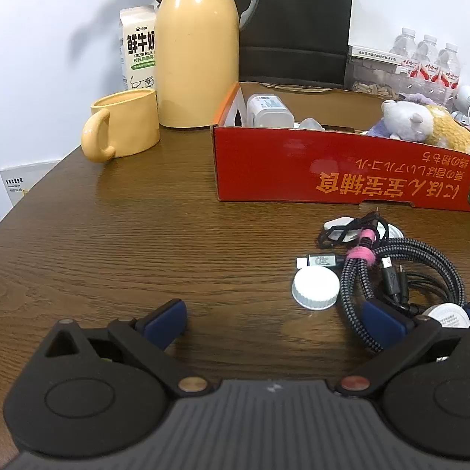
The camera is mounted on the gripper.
The white bottle cap at (316, 287) lies at roughly seventeen centimetres from the camera.
In reality, the white bottle cap at (316, 287) is three centimetres wide.
In the depth comparison of the red box at (351, 173) and the worktop at (128, 247), the closer one is the worktop.
